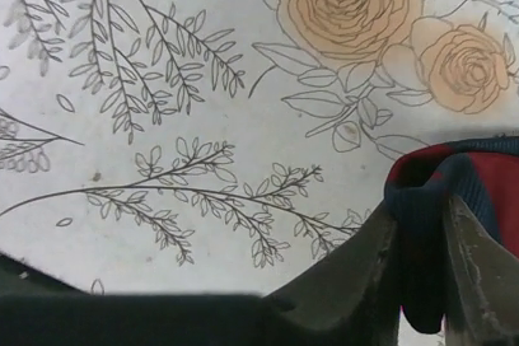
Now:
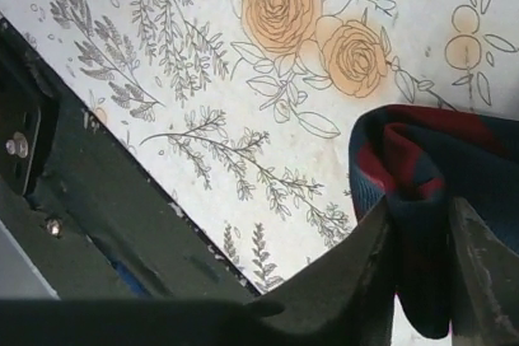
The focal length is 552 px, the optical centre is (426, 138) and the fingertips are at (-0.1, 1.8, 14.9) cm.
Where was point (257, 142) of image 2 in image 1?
[298, 181]
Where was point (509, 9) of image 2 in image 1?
out of view
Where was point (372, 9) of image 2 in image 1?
[493, 14]
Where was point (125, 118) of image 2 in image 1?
out of view
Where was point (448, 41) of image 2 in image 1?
out of view
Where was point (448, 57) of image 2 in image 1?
out of view
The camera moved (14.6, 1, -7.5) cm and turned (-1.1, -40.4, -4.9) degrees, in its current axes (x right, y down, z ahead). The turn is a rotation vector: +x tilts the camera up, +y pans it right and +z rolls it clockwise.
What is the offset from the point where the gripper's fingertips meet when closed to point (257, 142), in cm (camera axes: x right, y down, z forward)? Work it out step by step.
Match in image 1: (298, 181)
Lens distortion: small
Without the rotation = (298, 181) rotated by (1.1, 40.4, 4.9) degrees = (707, 180)
Parallax in x = 707 − 257 = 450 px
Pixels from centre = 707 − 426 = 281 px
Depth = (focal length × move right − pixels from centre × move ahead) / parallax = (552 × 14.6 − 281 × (-7.5)) / 450 = (8059.2 − (-2107.5)) / 450 = 10166.7 / 450 = 22.6 cm
Right of the camera = (x − centre x) × depth / focal length = (257 − 426) × 22.6 / 552 = -6.9 cm
Down from the camera = (y − centre y) × depth / focal length = (142 − 138) × 22.6 / 552 = 0.2 cm
From the fingertips = (right, down, depth) − fingertips = (-6.9, 0.2, 22.6) − (-0.1, 1.8, 14.9) = (-6.8, -1.6, 7.7) cm
Between the fingers? no
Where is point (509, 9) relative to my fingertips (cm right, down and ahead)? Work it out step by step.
Match in image 1: out of view, so can't triangulate
Estimated depth ≈ 16.4 cm
Right of the camera = (x − centre x) × depth / focal length = (509 − 426) × 16.4 / 552 = 2.5 cm
Down from the camera = (y − centre y) × depth / focal length = (9 − 138) × 16.4 / 552 = -3.8 cm
From the fingertips = (right, down, depth) − fingertips = (2.5, -3.8, 16.4) − (-0.1, 1.8, 14.9) = (2.6, -5.6, 1.5) cm
Between the fingers? no
